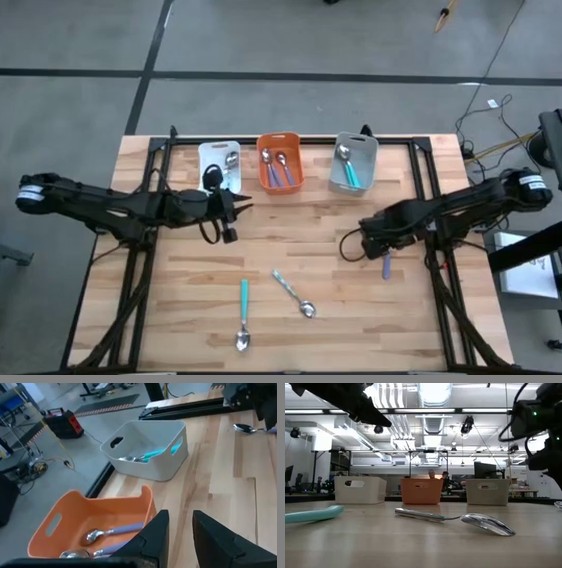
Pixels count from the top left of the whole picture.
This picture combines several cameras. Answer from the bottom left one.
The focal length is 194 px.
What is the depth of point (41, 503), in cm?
203.5
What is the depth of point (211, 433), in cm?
53.2
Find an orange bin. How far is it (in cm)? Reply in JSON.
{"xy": [84, 525], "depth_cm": 41.2}
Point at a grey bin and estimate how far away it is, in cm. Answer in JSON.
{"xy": [150, 449], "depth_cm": 55.4}
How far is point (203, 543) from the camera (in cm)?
8.2
